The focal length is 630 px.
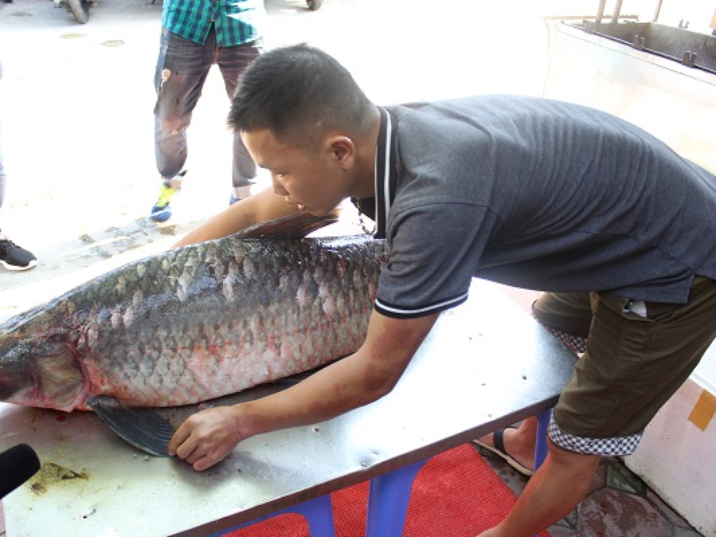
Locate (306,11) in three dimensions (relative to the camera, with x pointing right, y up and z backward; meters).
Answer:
(-0.70, 3.54, -8.65)

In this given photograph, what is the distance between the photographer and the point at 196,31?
10.6 ft

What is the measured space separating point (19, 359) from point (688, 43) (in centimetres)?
340

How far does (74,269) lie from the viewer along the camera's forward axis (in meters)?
3.35

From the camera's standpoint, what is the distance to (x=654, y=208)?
1.41 metres

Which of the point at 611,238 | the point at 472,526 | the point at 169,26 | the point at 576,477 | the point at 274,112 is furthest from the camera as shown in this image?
the point at 169,26

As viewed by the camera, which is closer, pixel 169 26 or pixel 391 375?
pixel 391 375

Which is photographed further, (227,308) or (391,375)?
(227,308)

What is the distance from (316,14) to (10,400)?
804cm

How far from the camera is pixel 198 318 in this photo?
59.5 inches

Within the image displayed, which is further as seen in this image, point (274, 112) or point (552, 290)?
point (552, 290)

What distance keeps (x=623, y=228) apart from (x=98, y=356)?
1233 mm

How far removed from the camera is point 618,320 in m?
1.54

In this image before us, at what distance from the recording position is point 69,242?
3.62m

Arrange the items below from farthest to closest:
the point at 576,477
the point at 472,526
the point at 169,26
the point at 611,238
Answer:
1. the point at 169,26
2. the point at 472,526
3. the point at 576,477
4. the point at 611,238

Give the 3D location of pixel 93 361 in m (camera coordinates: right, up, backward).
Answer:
(-0.62, -0.22, -1.46)

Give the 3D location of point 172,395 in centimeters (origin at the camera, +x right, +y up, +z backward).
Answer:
(-45, -31, -151)

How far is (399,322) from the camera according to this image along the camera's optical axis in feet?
3.96

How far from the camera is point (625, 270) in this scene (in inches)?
57.6

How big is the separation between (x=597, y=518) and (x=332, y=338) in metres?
1.29

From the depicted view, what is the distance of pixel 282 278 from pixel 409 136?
53 cm

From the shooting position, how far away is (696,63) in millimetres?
2972

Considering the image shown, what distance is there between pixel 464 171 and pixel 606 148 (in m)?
0.40
